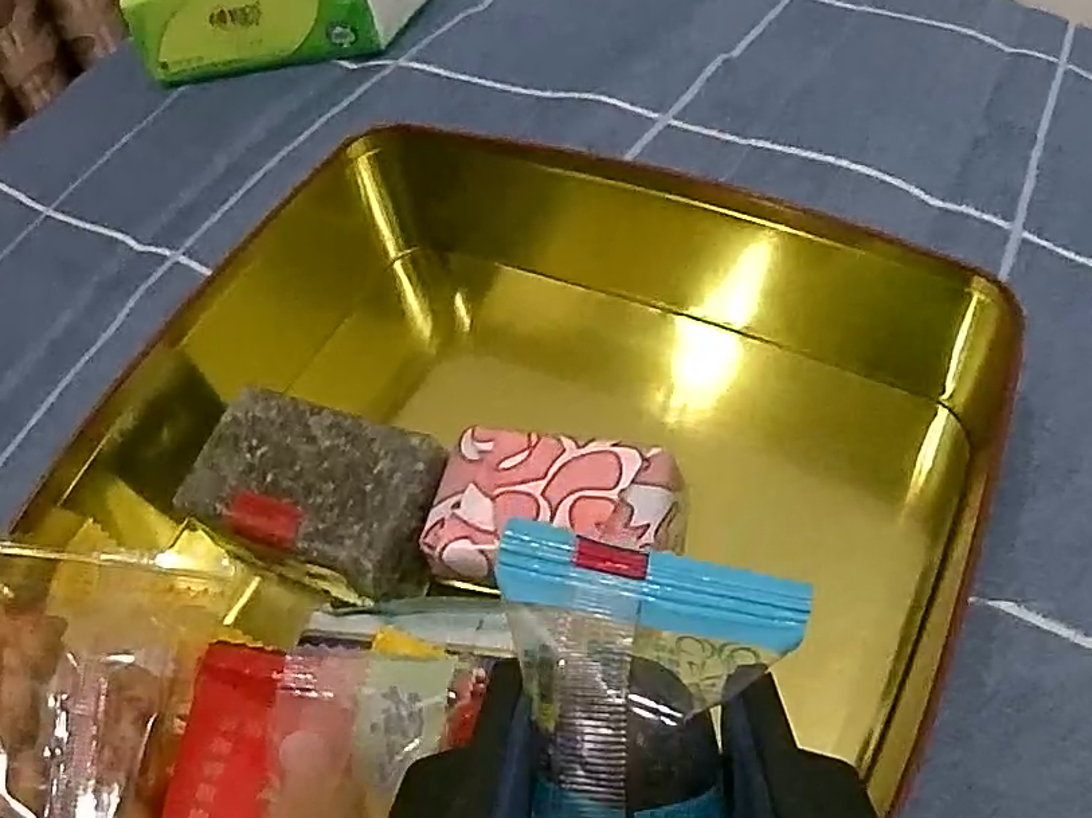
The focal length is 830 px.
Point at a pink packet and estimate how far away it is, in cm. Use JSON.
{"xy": [550, 493], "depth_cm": 16.6}
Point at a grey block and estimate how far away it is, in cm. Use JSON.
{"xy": [306, 480], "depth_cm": 17.1}
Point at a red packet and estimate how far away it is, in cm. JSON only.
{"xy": [215, 775], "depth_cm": 11.6}
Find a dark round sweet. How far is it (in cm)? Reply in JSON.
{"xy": [615, 626], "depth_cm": 10.8}
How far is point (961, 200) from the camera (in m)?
0.240
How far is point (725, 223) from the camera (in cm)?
18.4
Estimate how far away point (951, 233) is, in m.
0.233
